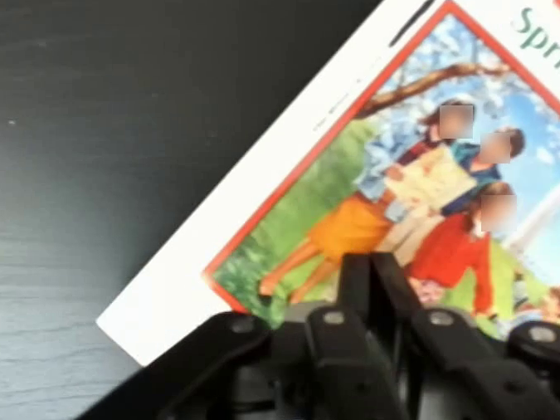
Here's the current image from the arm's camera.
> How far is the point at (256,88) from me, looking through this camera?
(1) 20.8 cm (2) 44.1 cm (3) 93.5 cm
1
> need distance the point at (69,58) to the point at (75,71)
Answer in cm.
0.5 cm
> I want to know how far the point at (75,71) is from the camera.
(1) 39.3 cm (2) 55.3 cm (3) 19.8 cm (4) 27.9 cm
3
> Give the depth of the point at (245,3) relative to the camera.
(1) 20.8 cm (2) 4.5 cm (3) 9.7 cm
1
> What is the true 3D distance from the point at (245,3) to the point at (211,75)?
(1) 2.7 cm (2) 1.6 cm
1
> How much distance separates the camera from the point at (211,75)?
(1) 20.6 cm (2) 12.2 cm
1
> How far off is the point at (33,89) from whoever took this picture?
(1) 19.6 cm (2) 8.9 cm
1
